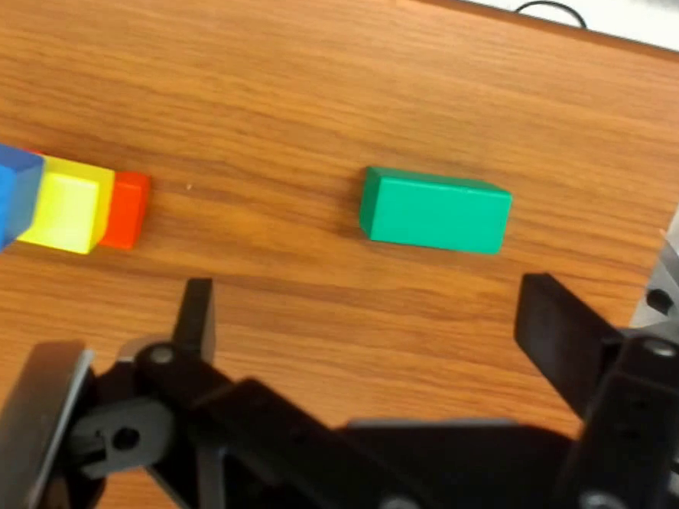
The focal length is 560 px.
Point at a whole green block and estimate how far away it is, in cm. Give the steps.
Location: (432, 212)
Endpoints: (430, 248), (440, 175)
Apparent size = √((440 − 430)² + (248 − 175)²) = 74 px
Actual size ≈ 3.4 cm
Distance = focal length × actual size ÷ apparent size = 560 × 3.4 ÷ 74 = 25.7 cm
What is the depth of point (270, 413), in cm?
8.9
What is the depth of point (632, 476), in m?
0.076
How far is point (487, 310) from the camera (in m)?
0.304
